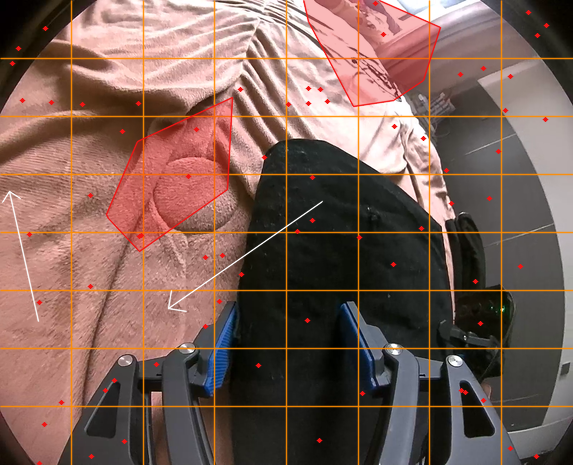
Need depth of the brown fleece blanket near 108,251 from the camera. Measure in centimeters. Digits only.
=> 8
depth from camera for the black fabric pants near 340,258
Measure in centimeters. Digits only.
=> 13
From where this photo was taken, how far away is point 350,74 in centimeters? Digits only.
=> 33
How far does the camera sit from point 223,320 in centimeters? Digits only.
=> 9
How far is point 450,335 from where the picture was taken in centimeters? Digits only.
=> 16
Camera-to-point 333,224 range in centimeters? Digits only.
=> 13
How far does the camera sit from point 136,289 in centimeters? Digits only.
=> 9
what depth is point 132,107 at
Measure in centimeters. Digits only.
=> 9
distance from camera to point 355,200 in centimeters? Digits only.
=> 14
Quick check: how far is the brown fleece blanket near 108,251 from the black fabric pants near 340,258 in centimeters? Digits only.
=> 13
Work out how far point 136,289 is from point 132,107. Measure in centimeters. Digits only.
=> 12
